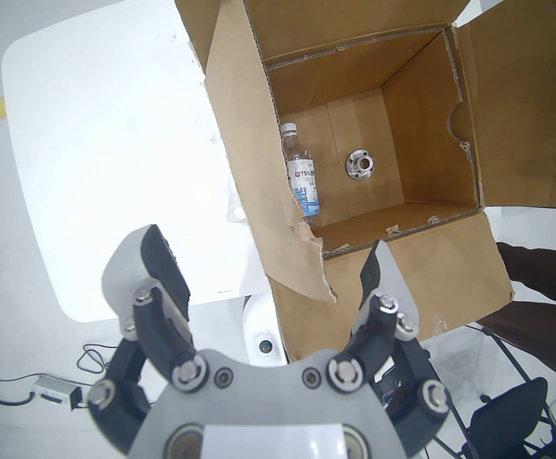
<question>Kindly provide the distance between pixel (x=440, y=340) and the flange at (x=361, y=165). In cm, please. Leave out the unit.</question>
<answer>137.4</answer>
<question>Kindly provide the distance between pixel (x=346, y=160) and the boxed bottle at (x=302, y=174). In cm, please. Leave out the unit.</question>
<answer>11.6</answer>
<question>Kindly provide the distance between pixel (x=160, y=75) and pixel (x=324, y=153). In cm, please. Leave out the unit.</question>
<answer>33.0</answer>
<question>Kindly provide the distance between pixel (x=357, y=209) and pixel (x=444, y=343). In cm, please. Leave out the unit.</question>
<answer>135.1</answer>
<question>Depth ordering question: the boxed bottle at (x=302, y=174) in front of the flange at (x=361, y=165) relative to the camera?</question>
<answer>yes</answer>
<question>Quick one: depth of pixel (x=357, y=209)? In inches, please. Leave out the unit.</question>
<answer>16.0</answer>
